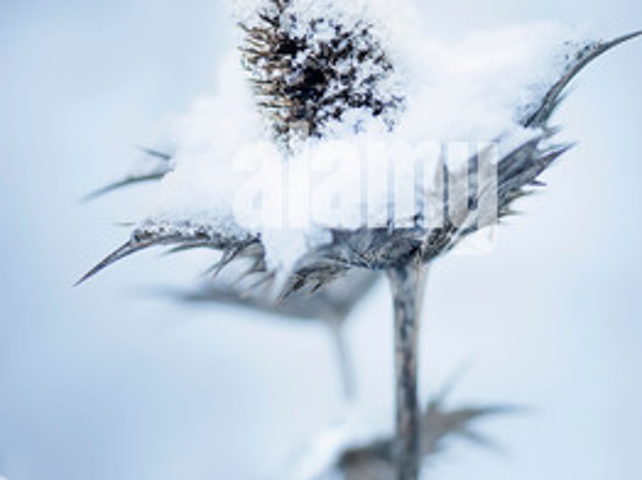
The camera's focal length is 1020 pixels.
The Euclidean distance from the dried seed cone at (317, 67) to the plant stem at (407, 466) measures 2.5 in.
The range from the camera to the dried seed cone at (317, 67) is 6.2 in.
The distance of pixel (322, 67) from the clump of snow at (341, 160) is about 0.8 in.
The z-distance from the camera to the clump of snow at (341, 160) is 5.6 in.
Taking pixel (434, 209) as the reference, pixel (322, 67) is farther away by 0.9 in.
The plant stem at (407, 466) has a depth from the camera of 6.4 in.
A straight line from pixel (434, 209) to pixel (398, 69) would be 1.2 in long.
From the viewpoint of this photo, pixel (305, 219) is 5.2 in away.
